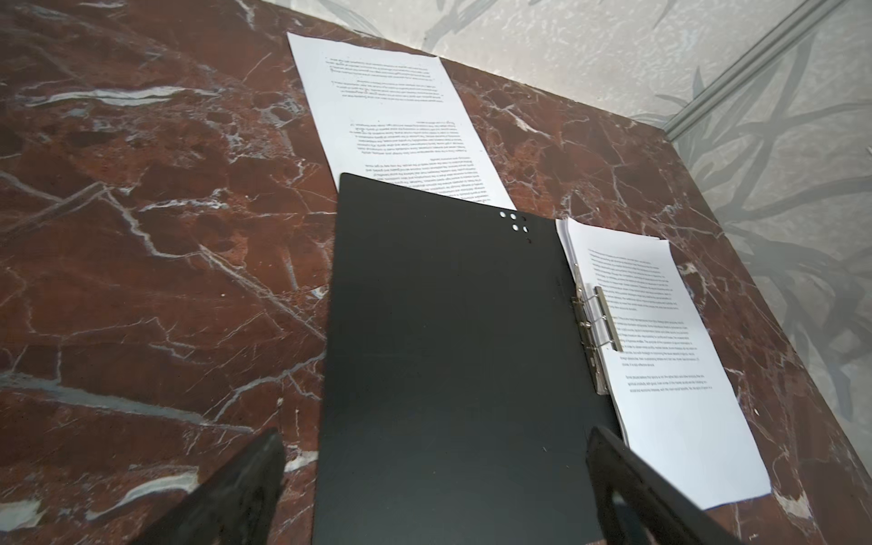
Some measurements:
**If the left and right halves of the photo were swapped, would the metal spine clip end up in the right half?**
No

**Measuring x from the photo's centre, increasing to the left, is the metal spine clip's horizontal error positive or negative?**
Negative

